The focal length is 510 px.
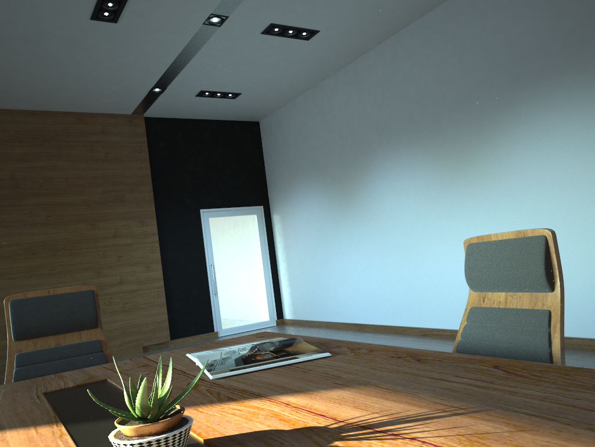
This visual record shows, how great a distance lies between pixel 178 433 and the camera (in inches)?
34.7

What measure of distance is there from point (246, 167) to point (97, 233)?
2.84 meters

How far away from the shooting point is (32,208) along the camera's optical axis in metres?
7.26

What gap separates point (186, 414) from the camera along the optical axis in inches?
46.3

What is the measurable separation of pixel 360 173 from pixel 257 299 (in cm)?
320

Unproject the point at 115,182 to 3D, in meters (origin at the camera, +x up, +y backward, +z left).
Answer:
(0.99, -7.89, 2.78)

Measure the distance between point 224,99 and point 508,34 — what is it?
14.2 ft

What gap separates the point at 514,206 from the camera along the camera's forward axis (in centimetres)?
514

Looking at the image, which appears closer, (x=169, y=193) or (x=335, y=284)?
(x=335, y=284)

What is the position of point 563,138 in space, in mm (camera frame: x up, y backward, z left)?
(984, -4650, -2407)

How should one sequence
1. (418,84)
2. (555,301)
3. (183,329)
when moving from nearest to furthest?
1. (555,301)
2. (418,84)
3. (183,329)

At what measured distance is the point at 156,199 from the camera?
27.2 ft

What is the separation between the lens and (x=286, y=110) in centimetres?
860

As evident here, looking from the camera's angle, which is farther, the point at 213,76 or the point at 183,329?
the point at 183,329

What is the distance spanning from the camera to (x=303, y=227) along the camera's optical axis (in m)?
8.48

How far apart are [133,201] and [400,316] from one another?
4409 millimetres

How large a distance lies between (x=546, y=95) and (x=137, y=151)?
5870 millimetres

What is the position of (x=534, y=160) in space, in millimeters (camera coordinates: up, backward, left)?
(829, -4911, -2259)

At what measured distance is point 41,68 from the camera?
19.8ft

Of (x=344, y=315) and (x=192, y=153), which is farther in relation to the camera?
(x=192, y=153)

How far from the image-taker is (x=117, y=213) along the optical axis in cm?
786

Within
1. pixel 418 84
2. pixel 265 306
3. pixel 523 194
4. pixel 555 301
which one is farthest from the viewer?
pixel 265 306

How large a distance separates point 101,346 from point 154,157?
6362mm
